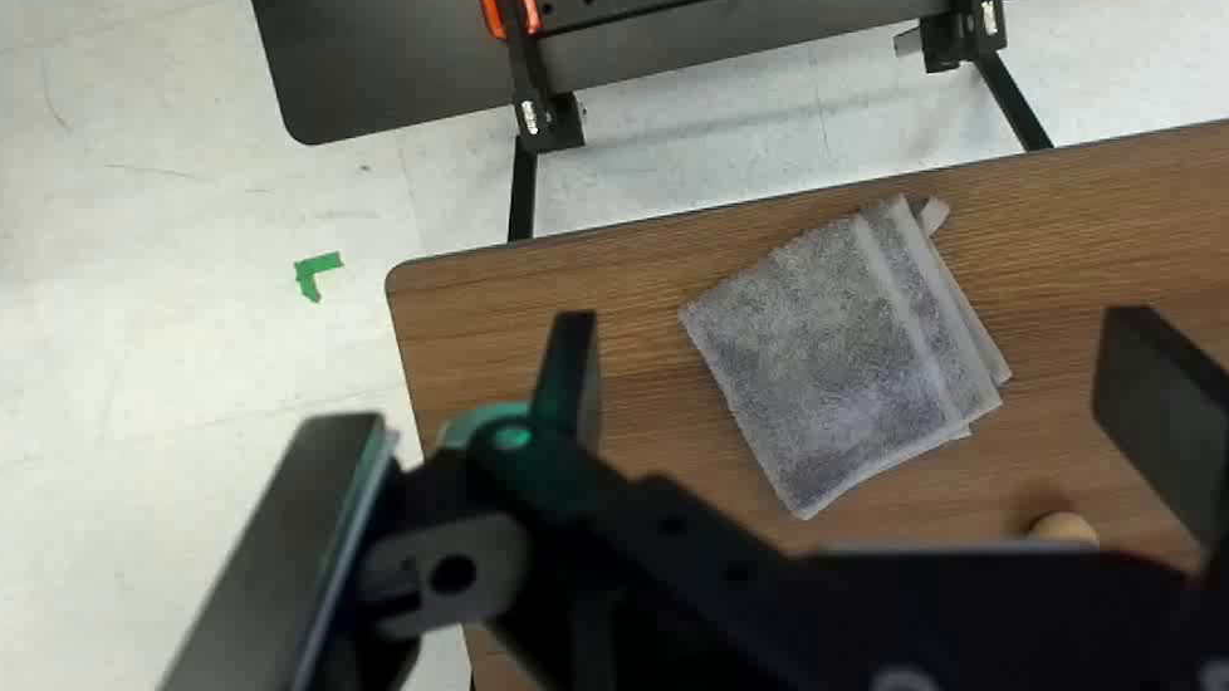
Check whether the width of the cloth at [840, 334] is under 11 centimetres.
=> No.
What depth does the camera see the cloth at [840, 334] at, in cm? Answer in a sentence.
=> In this image, the depth of the cloth at [840, 334] is roughly 64.6 centimetres.
